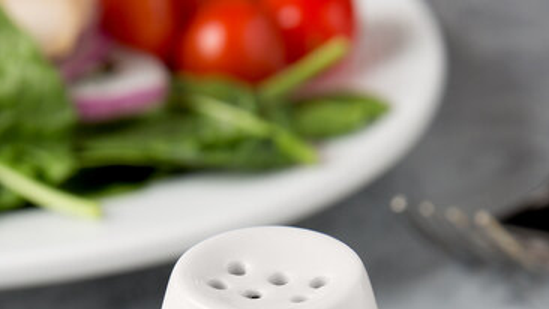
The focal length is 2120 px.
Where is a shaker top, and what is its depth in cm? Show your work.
Position in the image: (269, 273)
Opposite edges: (173, 275), (365, 272)
Span in pixels = √((365 - 173)² + (275 - 272)²) = 192 px
Physical span ≈ 2.8 cm
Depth = focal length · physical span / span in pixels = 2120 · 2.8 / 192 = 30.9 cm
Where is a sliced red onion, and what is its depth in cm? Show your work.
Position in the image: (122, 86)
Opposite edges: (75, 104), (165, 69)
Span in pixels = √((165 - 75)² + (104 - 69)²) = 97 px
Physical span ≈ 2.1 cm
Depth = focal length · physical span / span in pixels = 2120 · 2.1 / 97 = 45.9 cm
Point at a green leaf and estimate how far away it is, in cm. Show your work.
Position in the image: (177, 144)
Opposite edges: (78, 141), (290, 158)
Span in pixels = √((290 - 78)² + (158 - 141)²) = 213 px
Physical span ≈ 4.4 cm
Depth = focal length · physical span / span in pixels = 2120 · 4.4 / 213 = 43.8 cm
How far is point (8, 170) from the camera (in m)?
0.43
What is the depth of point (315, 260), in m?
0.31
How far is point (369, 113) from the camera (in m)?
0.46
